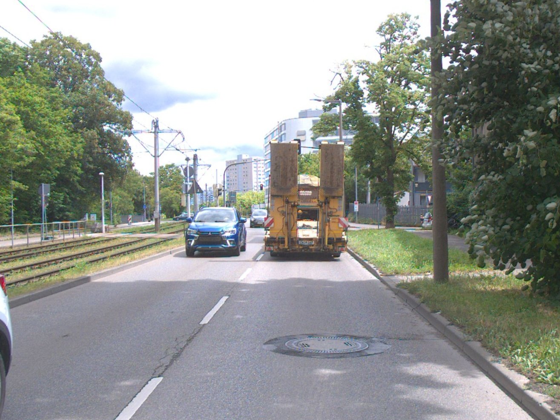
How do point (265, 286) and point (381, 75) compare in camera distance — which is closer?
point (265, 286)

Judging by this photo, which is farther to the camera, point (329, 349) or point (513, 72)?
point (513, 72)

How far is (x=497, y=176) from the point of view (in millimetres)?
9485

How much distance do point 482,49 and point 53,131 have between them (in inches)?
1913

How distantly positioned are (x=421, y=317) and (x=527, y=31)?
4.12 meters

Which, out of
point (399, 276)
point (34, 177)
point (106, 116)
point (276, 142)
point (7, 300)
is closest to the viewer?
point (7, 300)

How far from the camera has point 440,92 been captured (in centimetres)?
1060

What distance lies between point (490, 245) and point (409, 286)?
2.61m

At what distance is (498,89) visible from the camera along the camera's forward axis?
9382 millimetres

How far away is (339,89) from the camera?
4402 cm

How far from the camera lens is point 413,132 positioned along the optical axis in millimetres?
44179

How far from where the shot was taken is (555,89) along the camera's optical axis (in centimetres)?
904

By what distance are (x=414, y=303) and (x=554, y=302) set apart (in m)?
2.43

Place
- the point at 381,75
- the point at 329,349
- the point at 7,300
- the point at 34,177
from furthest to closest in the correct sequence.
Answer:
1. the point at 34,177
2. the point at 381,75
3. the point at 329,349
4. the point at 7,300

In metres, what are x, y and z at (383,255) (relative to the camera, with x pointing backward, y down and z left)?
(-18.21, 1.16, -2.77)

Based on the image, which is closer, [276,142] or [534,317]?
[534,317]

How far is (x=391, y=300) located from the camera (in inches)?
457

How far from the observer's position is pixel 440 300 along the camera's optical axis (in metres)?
9.84

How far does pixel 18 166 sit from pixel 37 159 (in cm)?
172

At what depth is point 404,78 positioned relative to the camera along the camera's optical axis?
145ft

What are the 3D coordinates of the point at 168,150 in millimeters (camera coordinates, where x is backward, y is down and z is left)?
(-51544, -4200, 8272)

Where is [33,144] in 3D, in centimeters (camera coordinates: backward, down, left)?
(-5301, -468, 1857)

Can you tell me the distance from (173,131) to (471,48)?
127 feet
